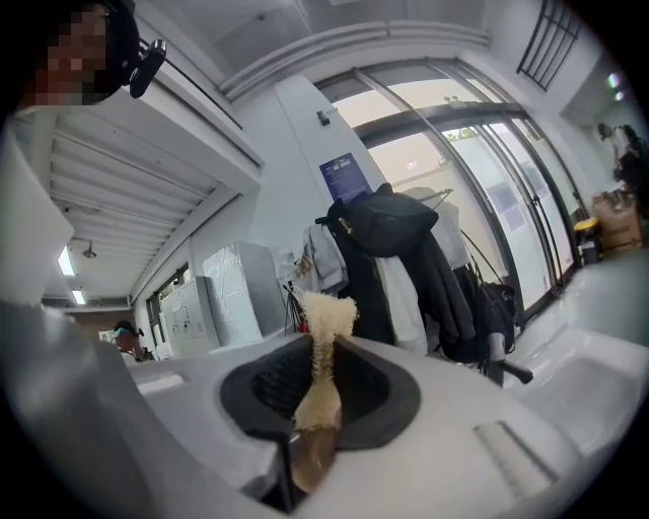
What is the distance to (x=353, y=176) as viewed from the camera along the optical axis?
3.789 ft

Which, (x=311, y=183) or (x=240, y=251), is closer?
(x=240, y=251)

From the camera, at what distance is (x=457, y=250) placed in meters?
0.660

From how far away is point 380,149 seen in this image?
155.5 centimetres

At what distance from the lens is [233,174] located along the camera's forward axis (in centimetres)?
118.8

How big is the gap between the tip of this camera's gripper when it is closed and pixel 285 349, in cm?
3.1

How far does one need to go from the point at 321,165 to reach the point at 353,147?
0.335 metres

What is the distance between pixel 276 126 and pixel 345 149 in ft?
3.685

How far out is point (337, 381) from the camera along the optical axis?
0.312 feet

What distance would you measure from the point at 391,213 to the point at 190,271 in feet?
7.924

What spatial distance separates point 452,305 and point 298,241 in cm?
85.9

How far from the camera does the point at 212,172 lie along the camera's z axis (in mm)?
1053

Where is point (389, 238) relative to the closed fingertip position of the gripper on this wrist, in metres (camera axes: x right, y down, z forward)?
(0.262, -0.135, 0.476)

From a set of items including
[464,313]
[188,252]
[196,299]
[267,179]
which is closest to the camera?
[464,313]

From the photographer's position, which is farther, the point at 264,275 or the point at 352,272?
the point at 264,275

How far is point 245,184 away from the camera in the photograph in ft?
4.500

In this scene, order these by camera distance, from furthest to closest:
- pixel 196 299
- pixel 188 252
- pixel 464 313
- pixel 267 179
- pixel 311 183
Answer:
pixel 188 252, pixel 267 179, pixel 311 183, pixel 196 299, pixel 464 313

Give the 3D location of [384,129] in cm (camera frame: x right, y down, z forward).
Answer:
(70.5, -157.0, 144.3)

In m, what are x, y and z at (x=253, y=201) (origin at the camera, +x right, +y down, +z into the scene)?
(-0.769, -0.607, 1.449)

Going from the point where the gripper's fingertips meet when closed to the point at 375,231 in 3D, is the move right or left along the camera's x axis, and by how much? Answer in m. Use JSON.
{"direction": "right", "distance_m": 0.211}

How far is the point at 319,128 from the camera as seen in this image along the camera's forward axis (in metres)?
1.327

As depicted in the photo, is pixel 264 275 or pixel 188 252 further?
pixel 188 252

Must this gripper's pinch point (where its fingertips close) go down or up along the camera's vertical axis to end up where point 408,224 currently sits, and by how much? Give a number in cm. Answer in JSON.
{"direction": "up", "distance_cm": 19.6}

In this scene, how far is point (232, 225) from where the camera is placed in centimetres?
149.6

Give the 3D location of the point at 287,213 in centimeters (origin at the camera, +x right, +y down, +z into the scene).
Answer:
(-34.6, -40.7, 130.0)

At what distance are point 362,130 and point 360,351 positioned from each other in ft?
7.167

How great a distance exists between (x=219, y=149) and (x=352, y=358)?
1.551 m
